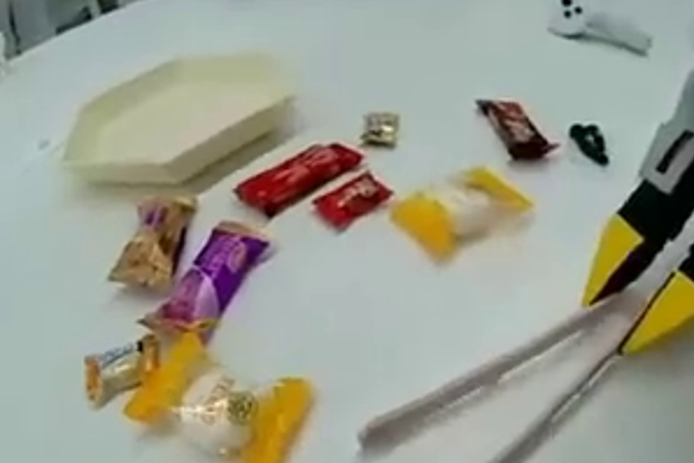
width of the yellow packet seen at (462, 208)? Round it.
I'd estimate 4 cm.
